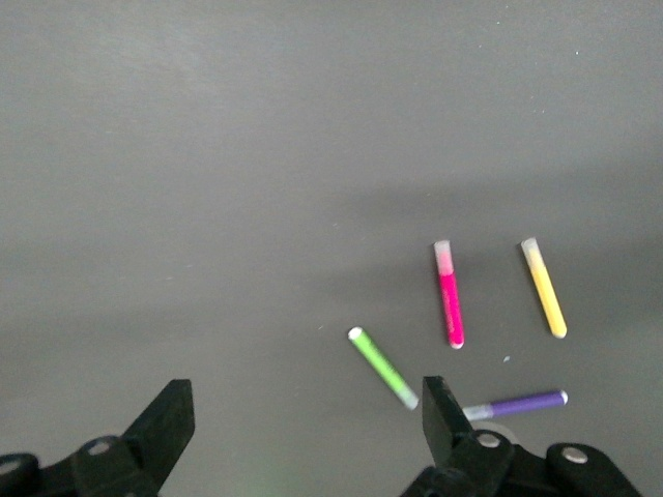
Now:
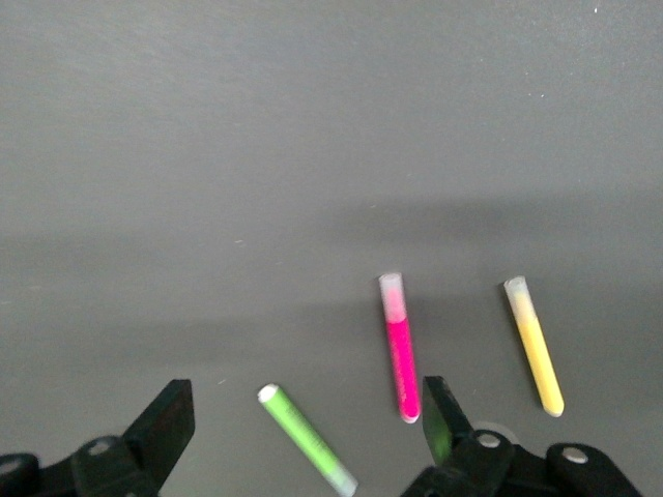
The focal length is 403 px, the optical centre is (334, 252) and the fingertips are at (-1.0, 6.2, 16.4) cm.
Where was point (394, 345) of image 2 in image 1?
[445, 292]
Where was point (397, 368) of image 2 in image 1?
[447, 309]
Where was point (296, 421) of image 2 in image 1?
[376, 353]
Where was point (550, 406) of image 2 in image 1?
[556, 331]
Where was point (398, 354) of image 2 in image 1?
[448, 298]
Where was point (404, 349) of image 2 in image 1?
[452, 295]
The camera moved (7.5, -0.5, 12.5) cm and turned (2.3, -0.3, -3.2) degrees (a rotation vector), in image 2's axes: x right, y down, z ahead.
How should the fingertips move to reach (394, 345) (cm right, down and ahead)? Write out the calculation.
Same point in image 1: (445, 292)
Lens distortion: small
With the camera's turn undone = (445, 292) rotated by (-2.3, 0.3, 3.2) degrees = (445, 315)
Parallax in x = 445 - 394 = 51 px
Pixels from centre = 445 - 334 = 111 px
Depth = (focal length * move right - pixels from centre * move ahead) / parallax = (403 * 7.5 - 111 * 12.5) / 51 = (3022.5 - 1387.5) / 51 = 1635 / 51 = 32.1 cm
Right of the camera = (x - centre x) * depth / focal length = (394 - 334) * 32.1 / 403 = 4.8 cm
Down from the camera = (y - centre y) * depth / focal length = (345 - 252) * 32.1 / 403 = 7.4 cm
Offset = (right, down, depth) - fingertips = (4.8, 7.4, 32.1) - (-1.0, 6.2, 16.4) = (5.8, 1.2, 15.7) cm
Between the fingers? no
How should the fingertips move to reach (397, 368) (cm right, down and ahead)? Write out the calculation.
Same point in image 1: (447, 309)
Lens distortion: small
With the camera's turn undone = (447, 309) rotated by (-2.3, 0.3, 3.2) degrees = (446, 332)
Parallax in x = 446 - 397 = 49 px
Pixels from centre = 446 - 334 = 112 px
Depth = (focal length * move right - pixels from centre * move ahead) / parallax = (403 * 7.5 - 112 * 12.5) / 49 = (3022.5 - 1400) / 49 = 1622.5 / 49 = 33.1 cm
Right of the camera = (x - centre x) * depth / focal length = (397 - 334) * 33.1 / 403 = 5.2 cm
Down from the camera = (y - centre y) * depth / focal length = (368 - 252) * 33.1 / 403 = 9.5 cm
Offset = (right, down, depth) - fingertips = (5.2, 9.5, 33.1) - (-1.0, 6.2, 16.4) = (6.2, 3.3, 16.7) cm
Between the fingers? no
